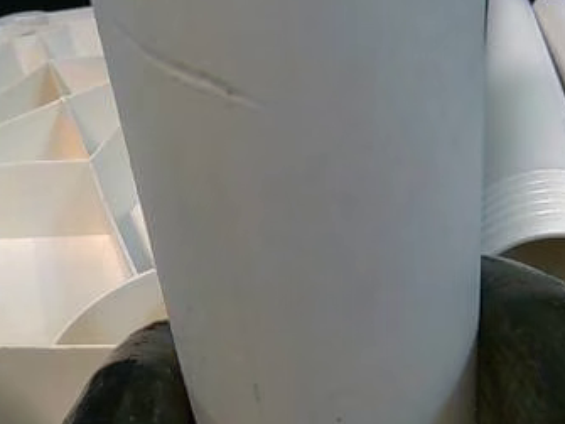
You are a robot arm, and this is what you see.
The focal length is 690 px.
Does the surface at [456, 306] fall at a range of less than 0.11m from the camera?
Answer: Yes.
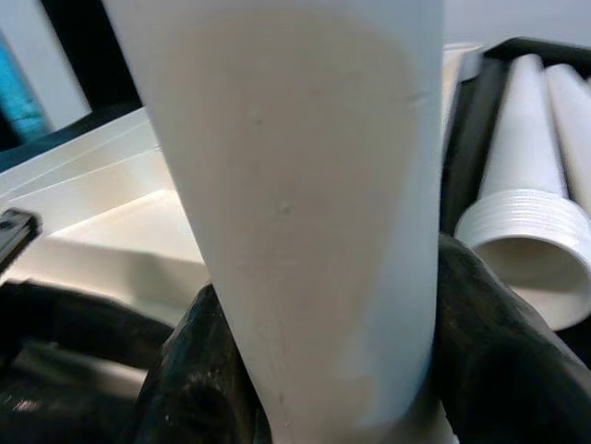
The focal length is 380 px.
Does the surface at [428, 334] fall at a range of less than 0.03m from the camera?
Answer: No.
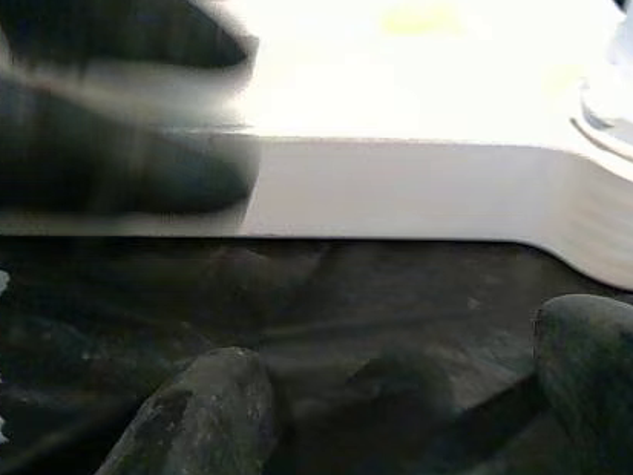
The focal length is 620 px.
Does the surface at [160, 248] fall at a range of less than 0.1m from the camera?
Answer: No.
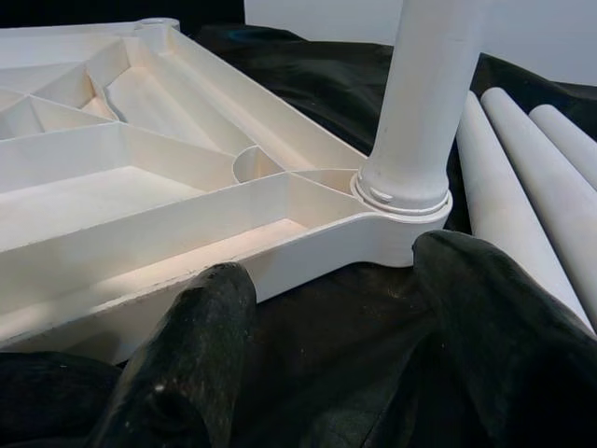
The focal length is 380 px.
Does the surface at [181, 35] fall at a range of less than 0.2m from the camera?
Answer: No.
